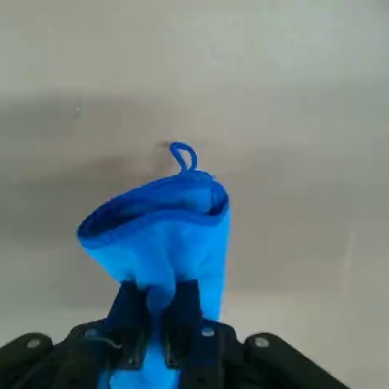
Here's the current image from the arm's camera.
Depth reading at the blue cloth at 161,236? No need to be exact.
about 5 inches

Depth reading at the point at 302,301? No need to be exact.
about 14 inches

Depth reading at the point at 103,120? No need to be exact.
about 10 inches

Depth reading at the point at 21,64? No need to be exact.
about 10 inches

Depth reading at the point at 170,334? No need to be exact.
about 4 inches

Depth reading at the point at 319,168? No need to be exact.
about 12 inches

